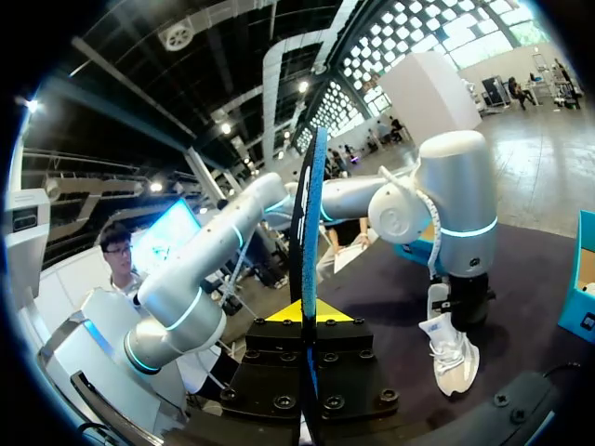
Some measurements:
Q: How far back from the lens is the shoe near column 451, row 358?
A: 0.258m or so.
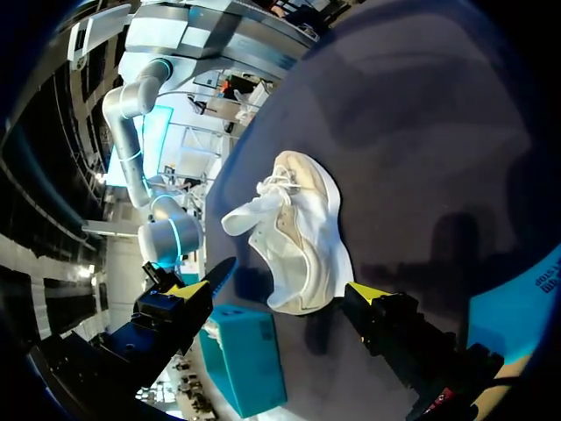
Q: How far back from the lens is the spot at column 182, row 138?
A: 2.904m or so.
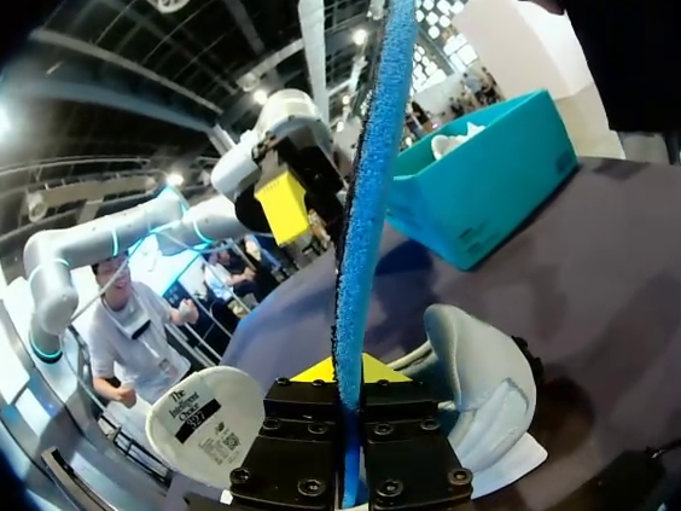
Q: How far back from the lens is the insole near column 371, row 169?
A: 0.055m or so.
